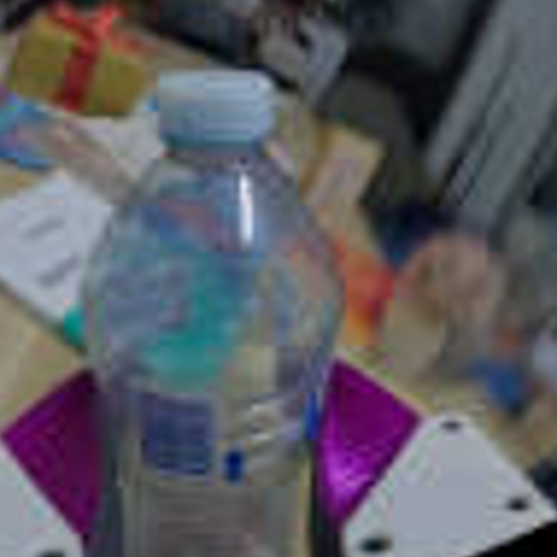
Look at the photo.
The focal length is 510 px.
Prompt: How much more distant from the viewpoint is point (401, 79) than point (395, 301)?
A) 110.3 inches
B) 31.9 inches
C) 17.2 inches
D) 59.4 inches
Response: A

